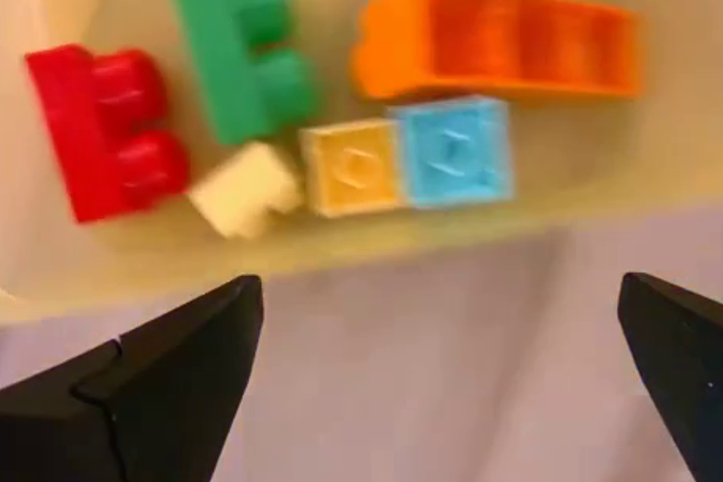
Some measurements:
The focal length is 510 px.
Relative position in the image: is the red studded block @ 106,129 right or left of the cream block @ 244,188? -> Left.
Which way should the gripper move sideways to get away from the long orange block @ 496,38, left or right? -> Left.
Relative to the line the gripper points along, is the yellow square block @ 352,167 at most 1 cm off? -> No.
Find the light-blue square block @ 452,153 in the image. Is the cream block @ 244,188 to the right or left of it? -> Left.
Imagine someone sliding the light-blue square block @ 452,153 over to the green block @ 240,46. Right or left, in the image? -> Left.
